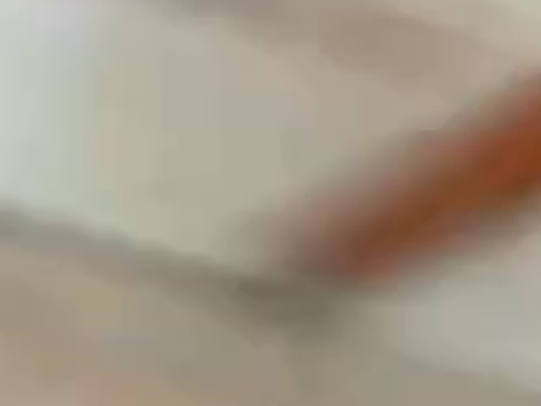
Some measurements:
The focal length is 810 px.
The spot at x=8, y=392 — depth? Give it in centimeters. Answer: 12.2
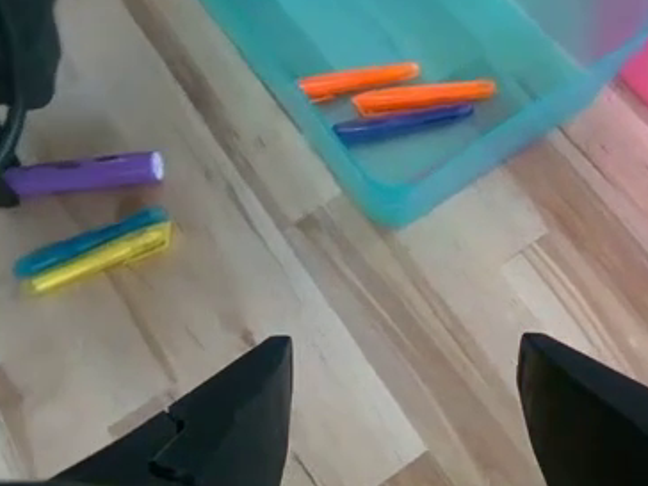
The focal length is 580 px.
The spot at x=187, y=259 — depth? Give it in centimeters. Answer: 33.1
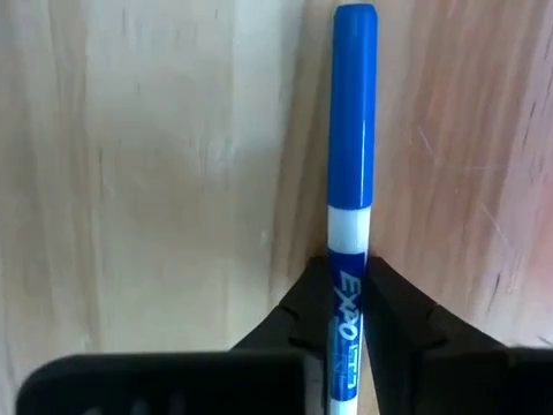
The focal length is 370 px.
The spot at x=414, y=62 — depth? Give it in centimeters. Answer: 8.2
